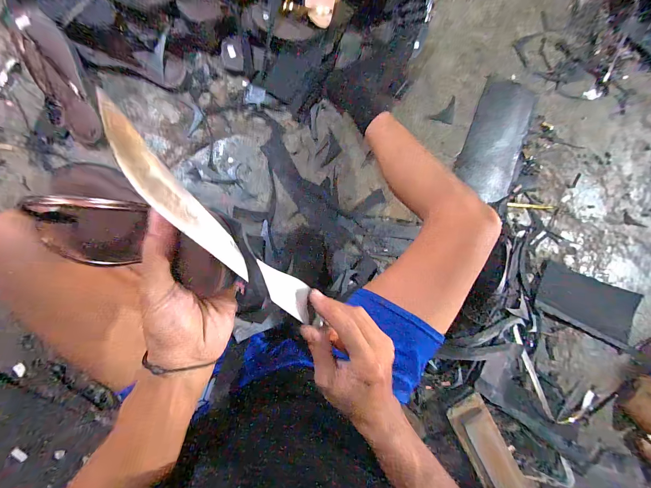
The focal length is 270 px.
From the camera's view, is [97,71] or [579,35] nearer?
[97,71]

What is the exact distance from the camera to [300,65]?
1.972 ft

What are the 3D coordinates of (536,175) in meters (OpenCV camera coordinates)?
(0.526, -0.171, 0.681)

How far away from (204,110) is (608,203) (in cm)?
100.8

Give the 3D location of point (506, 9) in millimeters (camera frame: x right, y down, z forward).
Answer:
(439, -568, 665)

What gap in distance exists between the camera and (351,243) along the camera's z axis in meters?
0.603

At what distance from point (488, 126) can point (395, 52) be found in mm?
278

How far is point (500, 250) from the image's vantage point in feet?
1.934

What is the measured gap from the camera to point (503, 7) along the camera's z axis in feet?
2.186

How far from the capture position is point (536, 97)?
64.9 centimetres

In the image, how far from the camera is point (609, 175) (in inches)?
26.99

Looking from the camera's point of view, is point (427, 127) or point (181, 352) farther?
point (427, 127)

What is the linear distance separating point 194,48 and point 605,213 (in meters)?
1.061

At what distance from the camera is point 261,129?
1.942 feet

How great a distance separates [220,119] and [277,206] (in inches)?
8.70

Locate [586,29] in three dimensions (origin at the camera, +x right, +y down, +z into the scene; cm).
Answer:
(63.7, -52.2, 66.7)

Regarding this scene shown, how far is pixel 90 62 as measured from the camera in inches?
21.02

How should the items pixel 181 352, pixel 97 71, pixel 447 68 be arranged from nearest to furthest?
pixel 181 352 → pixel 97 71 → pixel 447 68

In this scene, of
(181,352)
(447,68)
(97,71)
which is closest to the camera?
(181,352)

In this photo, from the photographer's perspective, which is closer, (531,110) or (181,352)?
(181,352)

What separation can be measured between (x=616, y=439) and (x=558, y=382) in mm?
239

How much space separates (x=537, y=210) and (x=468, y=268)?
1.354 ft

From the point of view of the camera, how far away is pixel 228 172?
570 millimetres
